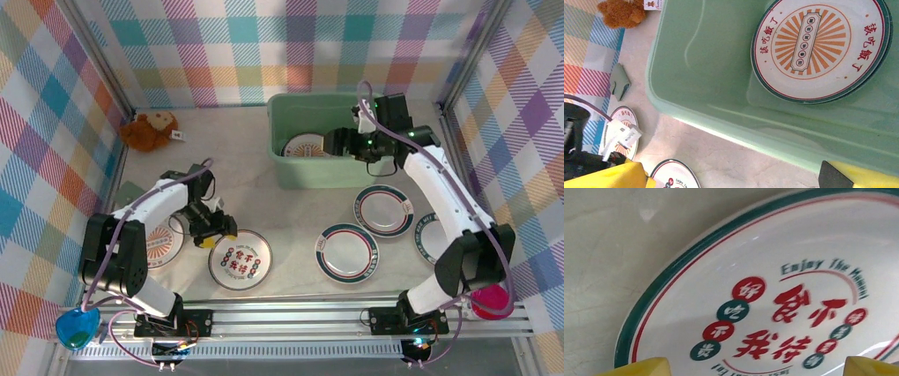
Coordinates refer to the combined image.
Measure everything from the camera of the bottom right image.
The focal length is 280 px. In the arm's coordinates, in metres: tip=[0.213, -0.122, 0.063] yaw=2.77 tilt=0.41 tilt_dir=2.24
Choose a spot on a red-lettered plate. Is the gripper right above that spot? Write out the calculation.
Red-lettered plate: at (787, 307)
Where the gripper would land: (722, 290)
Gap right in the picture ≈ 0.033 m
Gap up in the picture ≈ -0.024 m
Picture right, in the arm's axes = (cos(yaw), sin(yaw)) = (cos(2.77), sin(2.77)) = (-0.932, 0.363)
Picture up, in the arm's axes = (-sin(yaw), cos(yaw)) = (-0.363, -0.932)
Move = gap right × picture right + gap up × picture up = 0.033 × (-0.932, 0.363) + (-0.024) × (-0.363, -0.932) = (-0.022, 0.034) m
New position = tip + move = (0.213, -0.122) + (-0.022, 0.034) = (0.191, -0.088) m
Length of the move = √((-0.022)² + 0.034²) = 0.040 m
Lined up (within 0.02 m)? 0.040 ≥ 0.02, so no
